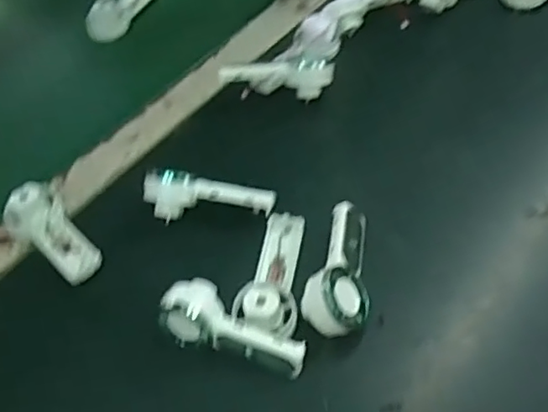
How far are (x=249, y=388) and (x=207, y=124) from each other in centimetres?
22.2

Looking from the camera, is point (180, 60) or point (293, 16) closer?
point (293, 16)

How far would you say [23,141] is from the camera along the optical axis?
0.700m

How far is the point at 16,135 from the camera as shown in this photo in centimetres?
69.7

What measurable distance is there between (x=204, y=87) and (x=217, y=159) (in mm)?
88

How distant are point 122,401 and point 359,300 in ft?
0.520

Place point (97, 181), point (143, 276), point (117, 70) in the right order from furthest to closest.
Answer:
point (117, 70), point (97, 181), point (143, 276)

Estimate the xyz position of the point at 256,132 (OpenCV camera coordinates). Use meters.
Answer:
(-0.014, -0.060, 0.489)

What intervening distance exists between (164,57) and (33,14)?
0.168m

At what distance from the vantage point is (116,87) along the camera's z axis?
2.494ft

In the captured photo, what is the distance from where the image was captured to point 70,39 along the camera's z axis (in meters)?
0.750

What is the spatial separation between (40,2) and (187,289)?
1.804 ft

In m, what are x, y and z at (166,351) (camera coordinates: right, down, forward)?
(-0.069, 0.093, 0.386)

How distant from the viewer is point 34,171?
70.0 centimetres

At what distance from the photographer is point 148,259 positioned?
0.419 m

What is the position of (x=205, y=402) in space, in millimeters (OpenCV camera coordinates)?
(-41, 118, 360)

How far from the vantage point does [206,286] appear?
1.216ft

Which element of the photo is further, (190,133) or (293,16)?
(293,16)

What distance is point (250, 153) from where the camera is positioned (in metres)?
0.481

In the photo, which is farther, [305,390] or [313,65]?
[313,65]

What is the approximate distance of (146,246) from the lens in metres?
0.421

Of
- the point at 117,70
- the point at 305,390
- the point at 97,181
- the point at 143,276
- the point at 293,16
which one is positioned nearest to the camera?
the point at 305,390

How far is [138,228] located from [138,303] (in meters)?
0.053
